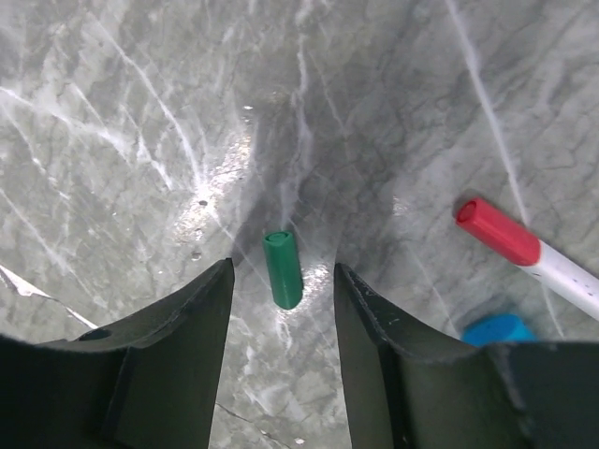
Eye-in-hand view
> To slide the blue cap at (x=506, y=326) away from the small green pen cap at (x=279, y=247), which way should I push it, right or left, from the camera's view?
right
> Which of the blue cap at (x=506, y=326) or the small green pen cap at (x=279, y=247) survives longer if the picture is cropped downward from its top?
the blue cap
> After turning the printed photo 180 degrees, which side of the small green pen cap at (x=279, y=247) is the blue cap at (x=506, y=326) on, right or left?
left
